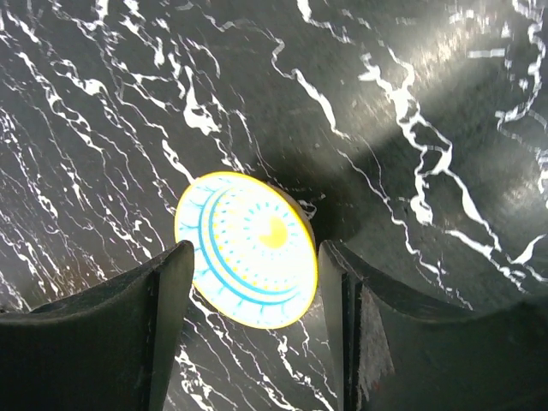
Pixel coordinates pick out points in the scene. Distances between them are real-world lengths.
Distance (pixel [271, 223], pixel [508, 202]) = 16.2 centimetres
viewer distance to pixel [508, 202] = 19.8 centimetres
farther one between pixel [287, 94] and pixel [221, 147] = pixel [221, 147]
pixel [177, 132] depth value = 30.6 centimetres
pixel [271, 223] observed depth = 27.6 centimetres
